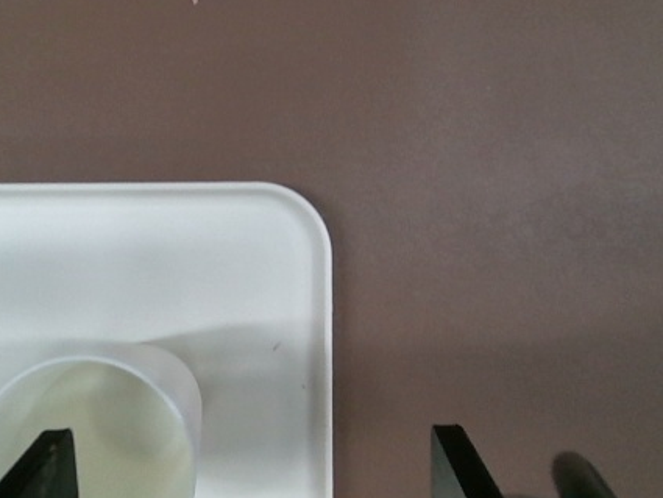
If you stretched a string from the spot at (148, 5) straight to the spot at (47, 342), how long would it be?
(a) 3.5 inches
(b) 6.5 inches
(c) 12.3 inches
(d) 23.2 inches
(b) 6.5 inches
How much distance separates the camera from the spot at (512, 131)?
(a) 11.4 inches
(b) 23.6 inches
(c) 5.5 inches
(a) 11.4 inches
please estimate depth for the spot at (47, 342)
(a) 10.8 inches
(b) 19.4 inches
(a) 10.8 inches
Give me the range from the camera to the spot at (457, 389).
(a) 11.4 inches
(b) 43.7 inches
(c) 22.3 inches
(a) 11.4 inches
